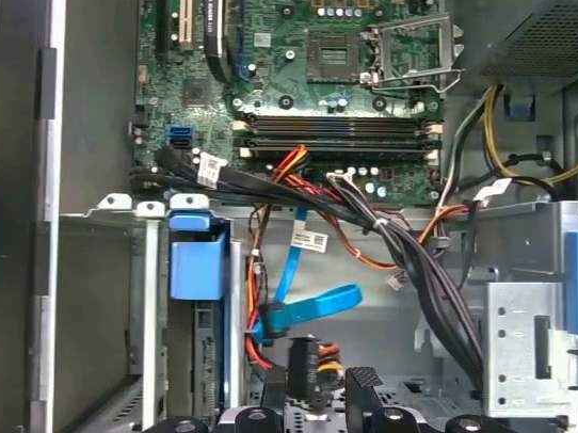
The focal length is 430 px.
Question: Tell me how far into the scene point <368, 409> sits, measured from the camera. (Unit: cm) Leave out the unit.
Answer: 11.9

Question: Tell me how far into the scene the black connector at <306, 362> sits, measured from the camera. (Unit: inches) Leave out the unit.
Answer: 6.7

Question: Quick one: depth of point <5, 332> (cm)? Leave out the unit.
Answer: 17.2

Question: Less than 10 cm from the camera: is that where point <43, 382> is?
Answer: no

